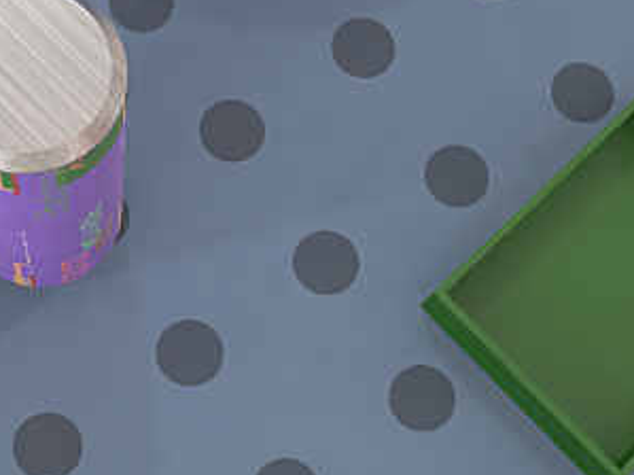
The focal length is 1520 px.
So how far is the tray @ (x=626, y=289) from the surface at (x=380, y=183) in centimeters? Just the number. 9.2
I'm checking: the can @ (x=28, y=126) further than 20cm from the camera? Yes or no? Yes
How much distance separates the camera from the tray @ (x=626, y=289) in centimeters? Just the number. 52.8
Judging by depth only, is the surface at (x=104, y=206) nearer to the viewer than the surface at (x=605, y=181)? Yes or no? Yes
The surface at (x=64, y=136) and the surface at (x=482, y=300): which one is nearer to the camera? surface at (x=64, y=136)
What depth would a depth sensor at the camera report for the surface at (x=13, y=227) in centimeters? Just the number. 42.8
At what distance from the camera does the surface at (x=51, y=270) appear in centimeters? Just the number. 47.7
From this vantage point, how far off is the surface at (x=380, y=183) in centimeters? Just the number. 52.9
